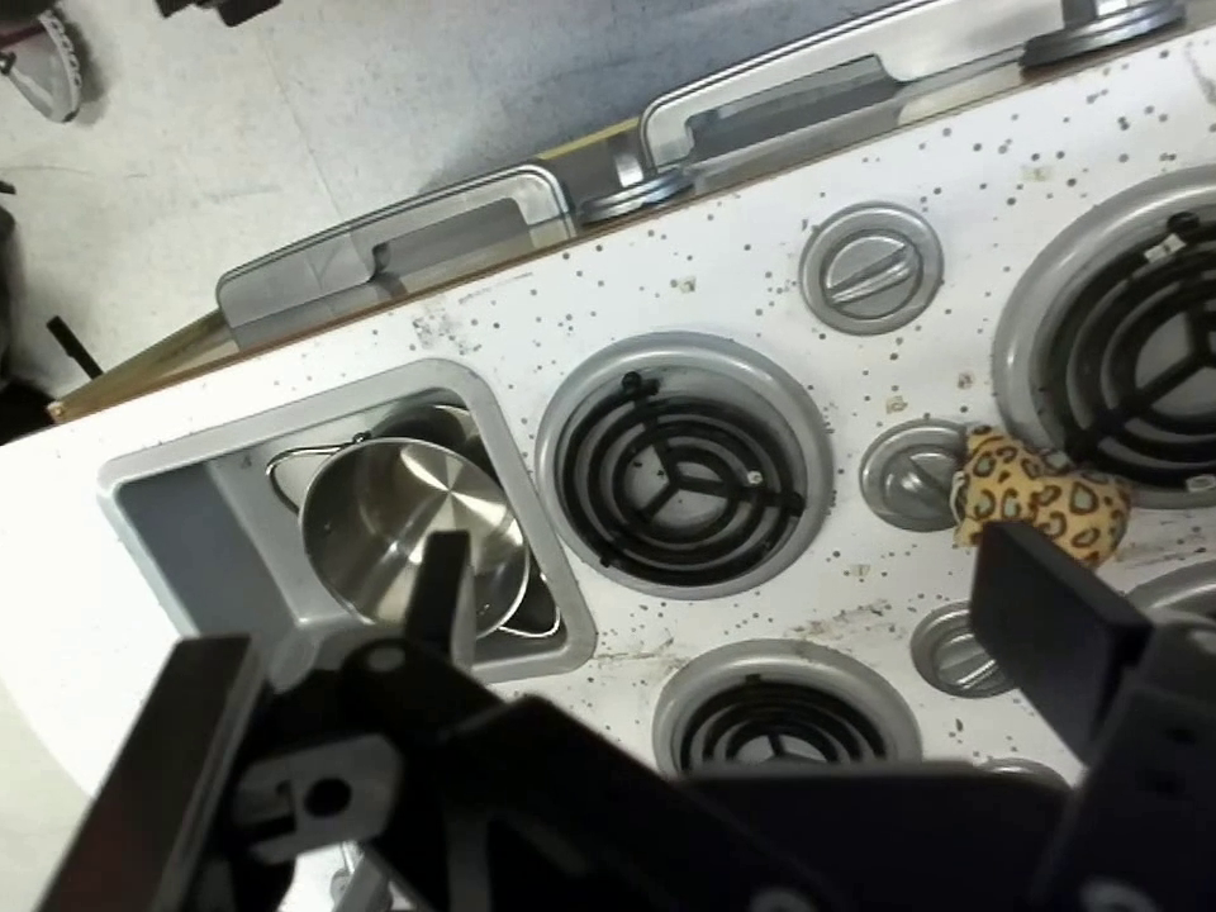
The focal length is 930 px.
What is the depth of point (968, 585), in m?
0.42
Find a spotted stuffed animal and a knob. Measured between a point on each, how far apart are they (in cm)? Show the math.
Spotted stuffed animal: at (1043, 497), depth ≈ 35.8 cm
Knob: at (903, 476), depth ≈ 39.5 cm
Offset across the image ≈ 4.1 cm
Depth offset = 39.5 - 35.8 = 3.7 cm
Distance = √(offset across the image² + depth offset²) = √(4.1² + 3.7²) = 5.5 cm
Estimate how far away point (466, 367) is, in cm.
42.1
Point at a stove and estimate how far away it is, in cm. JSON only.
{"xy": [884, 373], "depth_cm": 38.5}
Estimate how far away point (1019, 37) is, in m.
0.39
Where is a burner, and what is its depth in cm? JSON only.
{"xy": [1200, 350], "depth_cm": 34.6}
